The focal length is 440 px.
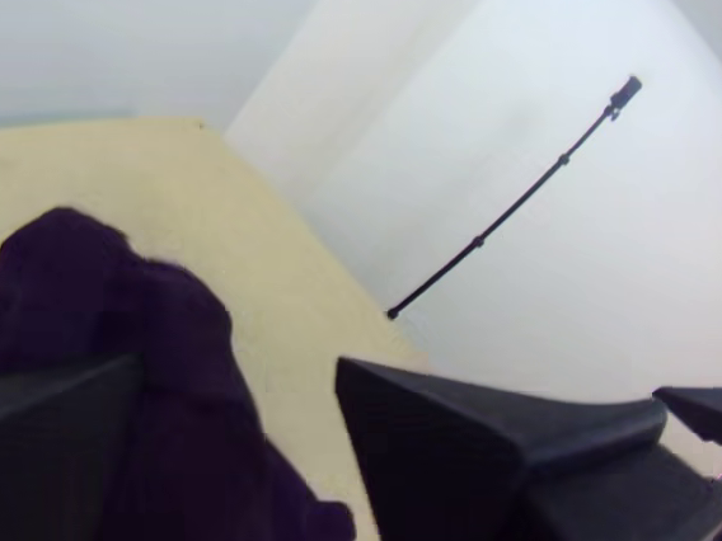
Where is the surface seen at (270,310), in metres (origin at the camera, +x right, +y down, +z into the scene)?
(-0.077, 0.035, 0.369)

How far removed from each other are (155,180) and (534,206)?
4.806ft

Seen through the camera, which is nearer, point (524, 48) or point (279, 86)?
point (279, 86)

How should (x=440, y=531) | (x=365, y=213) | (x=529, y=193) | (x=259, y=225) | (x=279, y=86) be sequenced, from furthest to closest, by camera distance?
(x=365, y=213)
(x=529, y=193)
(x=279, y=86)
(x=259, y=225)
(x=440, y=531)

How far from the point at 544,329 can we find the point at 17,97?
1.78m

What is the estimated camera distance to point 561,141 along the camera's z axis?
57.33 inches

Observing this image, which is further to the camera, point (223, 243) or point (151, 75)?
point (151, 75)

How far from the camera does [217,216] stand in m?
0.40

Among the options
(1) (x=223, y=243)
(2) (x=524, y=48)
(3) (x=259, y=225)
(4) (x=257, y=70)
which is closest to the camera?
(1) (x=223, y=243)

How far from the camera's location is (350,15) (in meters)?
0.84

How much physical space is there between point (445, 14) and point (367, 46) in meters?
0.44

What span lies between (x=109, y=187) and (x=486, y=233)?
93.1 centimetres

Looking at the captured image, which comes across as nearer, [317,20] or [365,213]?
[317,20]

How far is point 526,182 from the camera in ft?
5.05

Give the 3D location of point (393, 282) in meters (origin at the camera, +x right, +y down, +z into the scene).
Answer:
(0.136, 0.050, 1.826)

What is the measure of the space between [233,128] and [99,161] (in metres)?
0.56

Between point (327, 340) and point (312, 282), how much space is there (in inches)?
2.76

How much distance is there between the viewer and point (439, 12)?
3.968 feet

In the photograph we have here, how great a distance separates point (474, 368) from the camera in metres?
1.80

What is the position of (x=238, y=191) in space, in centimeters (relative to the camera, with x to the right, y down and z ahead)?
(-13.1, -8.7, 45.8)

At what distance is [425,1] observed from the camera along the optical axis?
1062mm

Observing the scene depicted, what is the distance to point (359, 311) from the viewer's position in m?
0.47

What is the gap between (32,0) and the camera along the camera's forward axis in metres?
0.27
